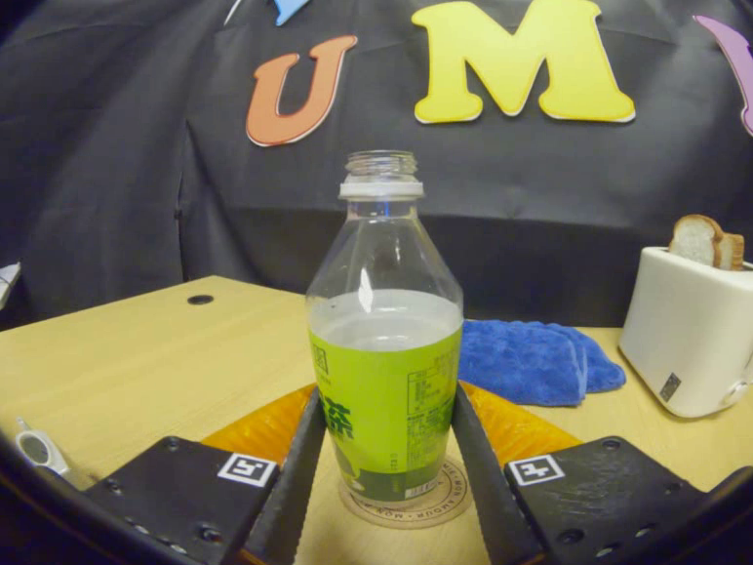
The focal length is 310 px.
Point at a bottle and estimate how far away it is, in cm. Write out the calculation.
Location: (383, 292)
Edges: (309, 326), (461, 326)
Span in pixels = 461 - 309 = 152 px
Real span: about 5.4 cm
Distance = focal length * real span / span in pixels = 310 * 5.4 / 152 = 11.0 cm
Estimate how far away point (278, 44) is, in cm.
65.9
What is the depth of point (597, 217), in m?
0.365
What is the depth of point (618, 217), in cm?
34.9
